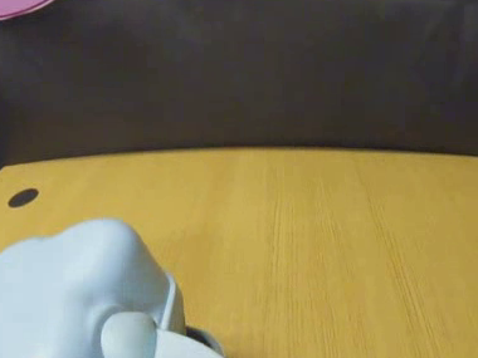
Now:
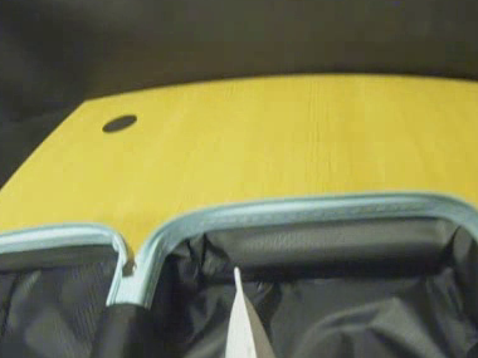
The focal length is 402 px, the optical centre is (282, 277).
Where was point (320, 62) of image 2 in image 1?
[203, 135]
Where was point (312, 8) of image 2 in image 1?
[191, 80]
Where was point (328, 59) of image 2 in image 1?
[211, 132]
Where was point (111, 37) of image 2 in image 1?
[19, 108]
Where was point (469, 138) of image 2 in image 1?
[318, 224]
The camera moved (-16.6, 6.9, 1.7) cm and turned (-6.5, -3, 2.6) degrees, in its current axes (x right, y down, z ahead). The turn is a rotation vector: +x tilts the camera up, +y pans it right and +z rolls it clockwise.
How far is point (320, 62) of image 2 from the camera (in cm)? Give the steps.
In image 1: (203, 135)
Lens distortion: too large to triangulate
Depth ~ 54.6 cm
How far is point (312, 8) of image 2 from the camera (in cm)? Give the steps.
In image 1: (191, 80)
Lens distortion: too large to triangulate
Depth ~ 46.0 cm
